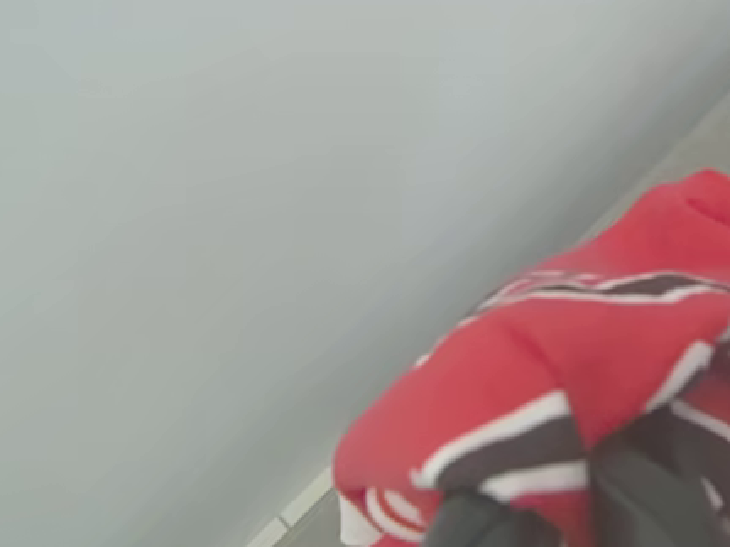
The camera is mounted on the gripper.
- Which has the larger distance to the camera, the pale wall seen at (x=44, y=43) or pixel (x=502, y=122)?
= pixel (x=502, y=122)
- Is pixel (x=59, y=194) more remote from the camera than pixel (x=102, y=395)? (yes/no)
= no
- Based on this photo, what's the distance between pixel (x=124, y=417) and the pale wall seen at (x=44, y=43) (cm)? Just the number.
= 23.7
